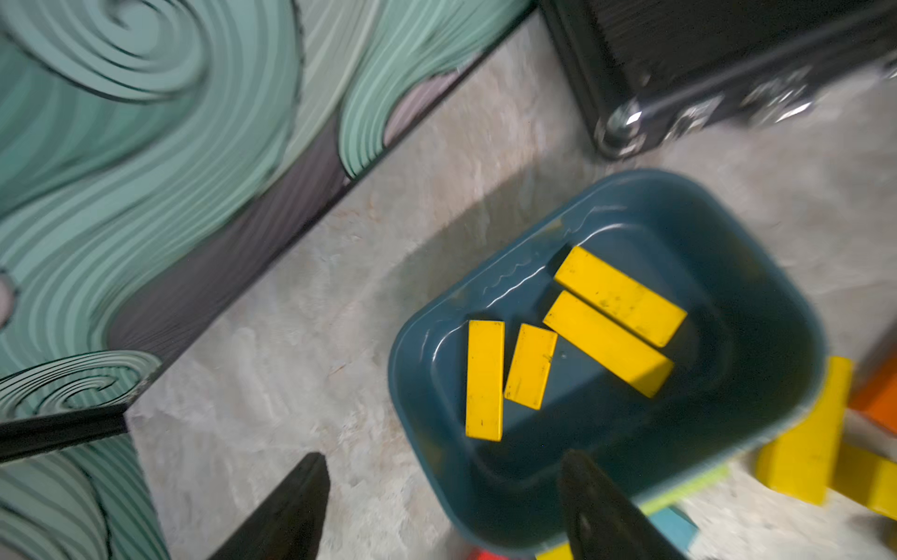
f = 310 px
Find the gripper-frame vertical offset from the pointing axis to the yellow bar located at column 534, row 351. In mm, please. down: 69 millimeters
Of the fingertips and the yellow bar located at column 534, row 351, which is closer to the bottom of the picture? the fingertips
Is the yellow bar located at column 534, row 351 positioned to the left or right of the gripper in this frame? right
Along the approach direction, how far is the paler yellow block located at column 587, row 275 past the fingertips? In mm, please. 156 millimeters
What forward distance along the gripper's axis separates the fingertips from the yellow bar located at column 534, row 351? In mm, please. 136 millimeters
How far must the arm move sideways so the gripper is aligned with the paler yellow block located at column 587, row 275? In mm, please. right: 111 millimeters
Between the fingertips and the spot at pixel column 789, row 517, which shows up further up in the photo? the fingertips
